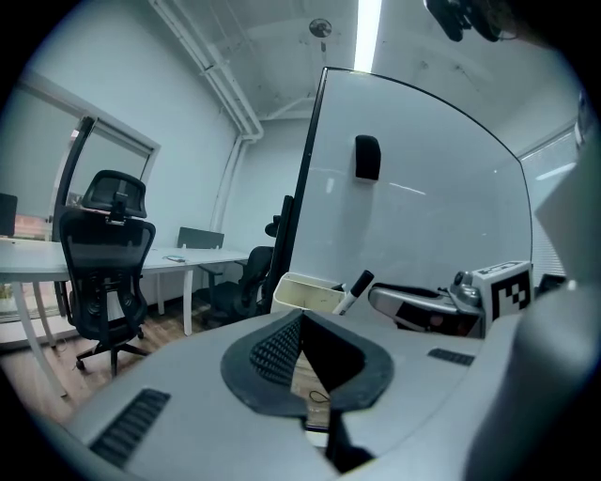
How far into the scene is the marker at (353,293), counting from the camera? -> That's 18.7 cm.
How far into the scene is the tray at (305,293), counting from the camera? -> That's 25.0 cm.
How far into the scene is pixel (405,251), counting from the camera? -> That's 27.7 cm.
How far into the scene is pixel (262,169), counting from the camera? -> That's 212.0 cm.
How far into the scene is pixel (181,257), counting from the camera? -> That's 100.8 cm.
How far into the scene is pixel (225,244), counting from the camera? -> That's 217.7 cm.
